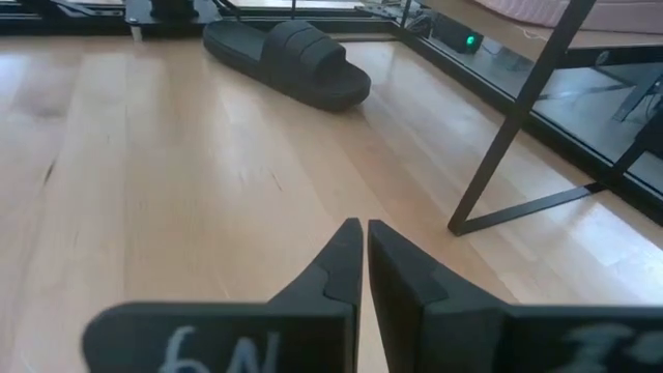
Operator: Give me the difference in range between the surface at (219, 59) and the surface at (166, 248), the first being farther. Don't use digits.
Robot: Twenty-one centimetres.
Operator: Give me the difference in range between the surface at (488, 93) and the surface at (237, 106), the first being farther. Don't use digits.
Robot: Nine centimetres.
Operator: Give me the difference in range between the surface at (601, 82) and the surface at (639, 21), the first being farther. Don't use digits.
Robot: Two hundred sixty-nine centimetres.
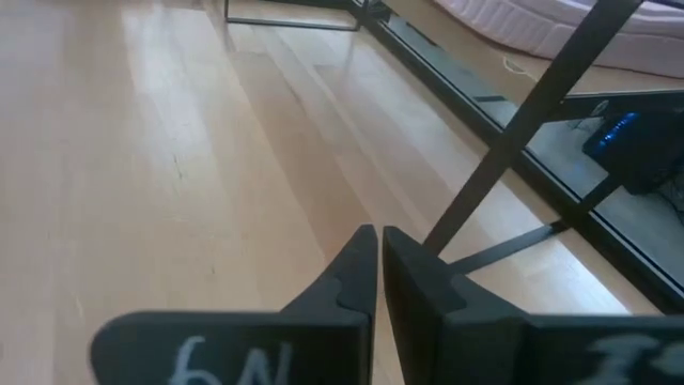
Operator: Give me the difference in range between the surface at (159, 208) and the surface at (548, 29), the first being farther. Don't use digits.
Robot: Eight centimetres.
Operator: Give me the difference in range between the surface at (363, 66) and the surface at (70, 44), the first being farther. Don't use digits.
Robot: Fourteen centimetres.
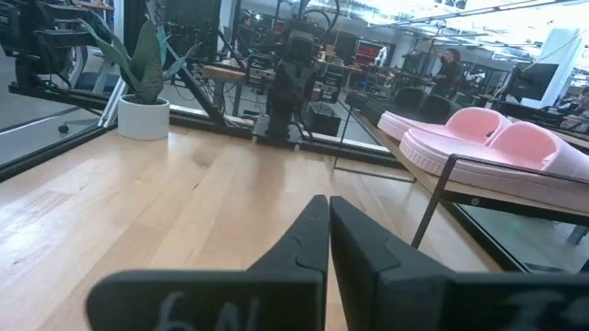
Operator: Give me the difference in range between the surface at (517, 48) and the surface at (172, 73), the first being farther. Don't use digits.
Robot: Two hundred eighty-seven centimetres.
Operator: Give me the difference in range between the surface at (527, 58) and the surface at (45, 25), the first being farther. Don't use digits.
Robot: Two hundred seventy-five centimetres.
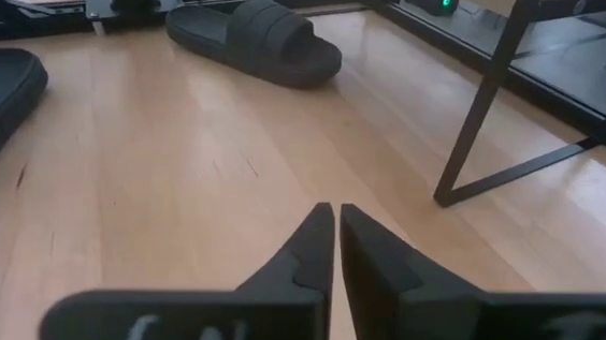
Operator: Give me the difference in range between the surface at (186, 71) and the surface at (183, 220), the first being farther. Don't use digits.
Robot: Sixteen centimetres.
